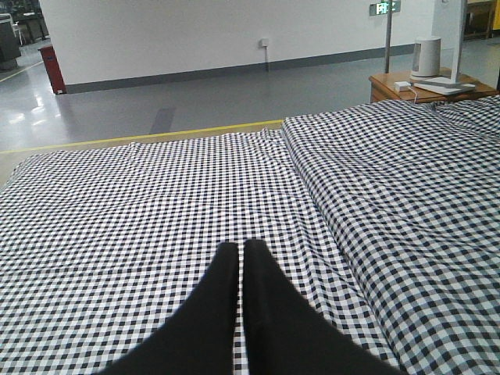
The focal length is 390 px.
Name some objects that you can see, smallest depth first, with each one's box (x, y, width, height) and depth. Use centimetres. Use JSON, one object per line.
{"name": "metal pole", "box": [450, 0, 17, 84], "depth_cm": 169.5}
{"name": "white cylindrical container", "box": [411, 36, 30, 43], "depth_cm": 179.3}

